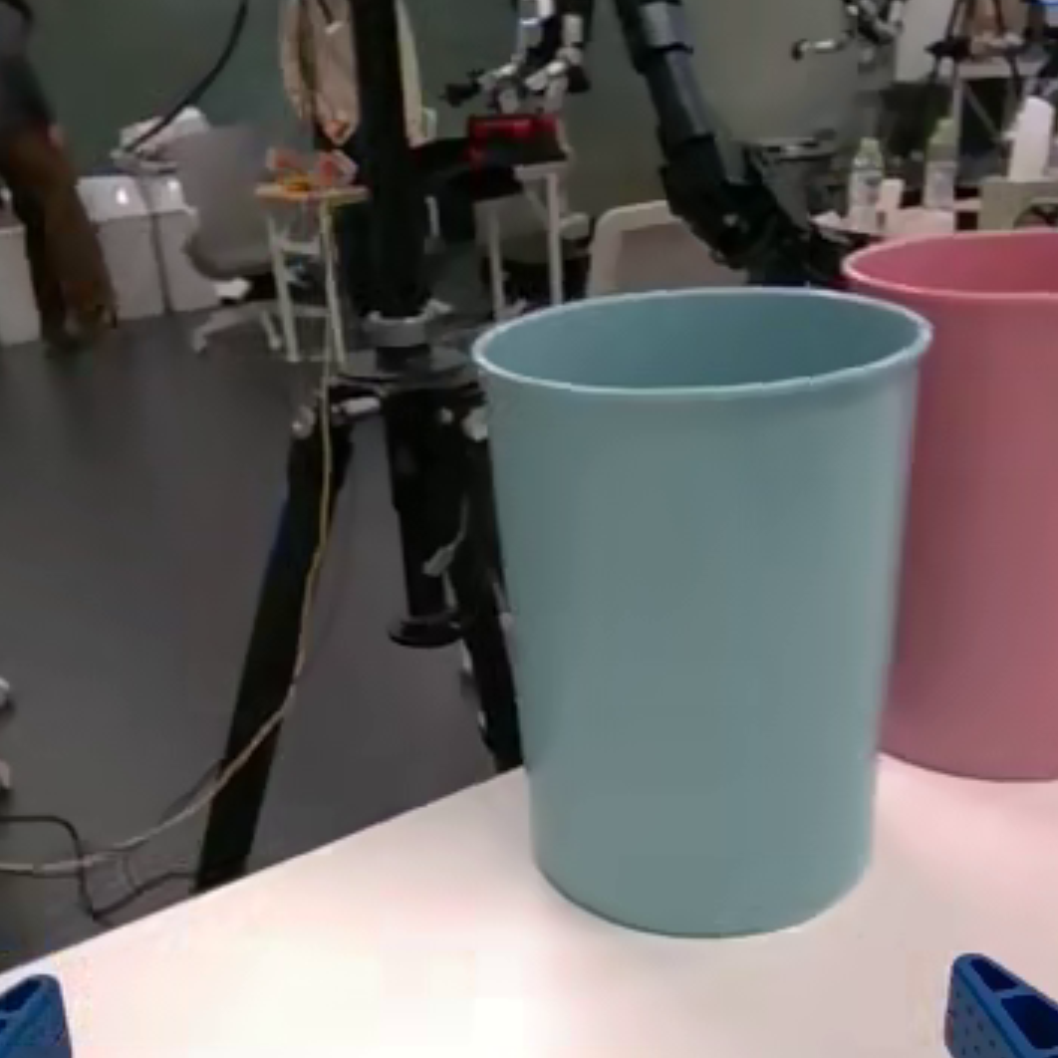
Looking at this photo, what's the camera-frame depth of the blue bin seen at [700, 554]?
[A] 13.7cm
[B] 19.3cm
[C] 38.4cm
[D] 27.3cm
[C] 38.4cm
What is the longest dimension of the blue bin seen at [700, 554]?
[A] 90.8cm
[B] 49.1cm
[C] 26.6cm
[C] 26.6cm
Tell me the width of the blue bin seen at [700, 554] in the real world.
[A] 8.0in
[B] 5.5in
[B] 5.5in
